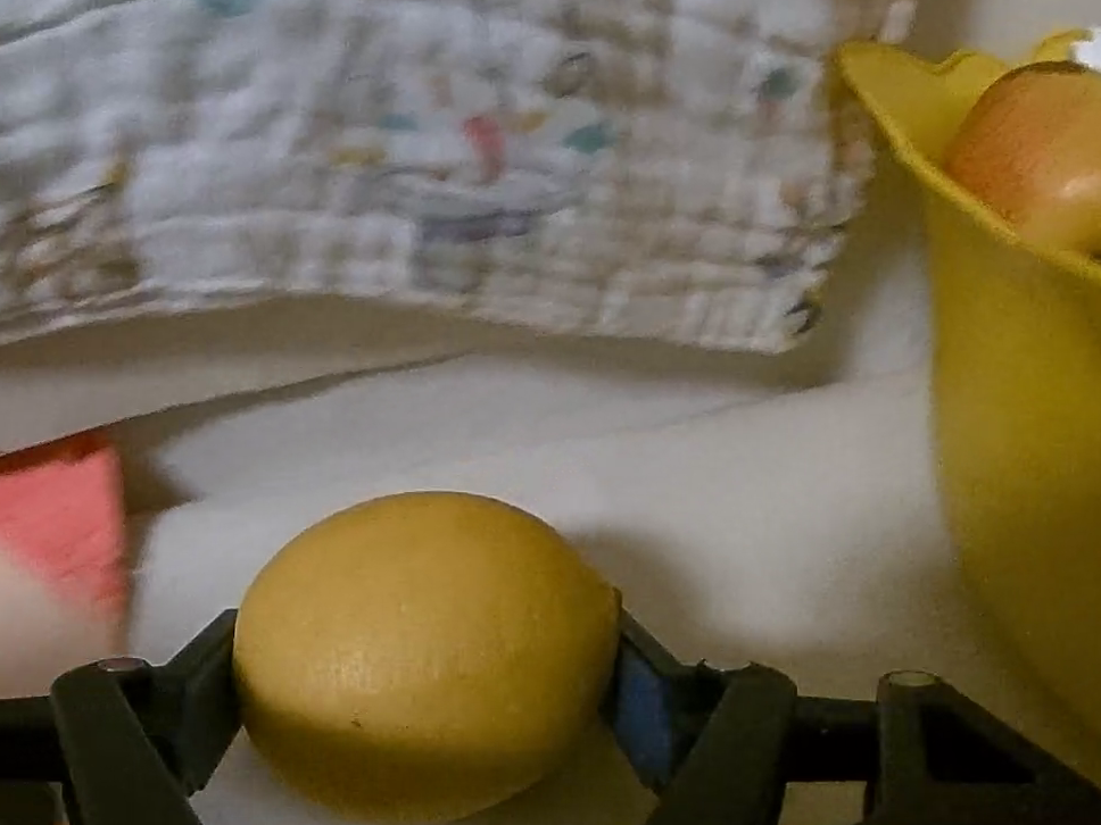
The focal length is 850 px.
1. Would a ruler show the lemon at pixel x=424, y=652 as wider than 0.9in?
yes
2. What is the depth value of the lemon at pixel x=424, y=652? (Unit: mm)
104
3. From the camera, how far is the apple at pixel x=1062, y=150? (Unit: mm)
110
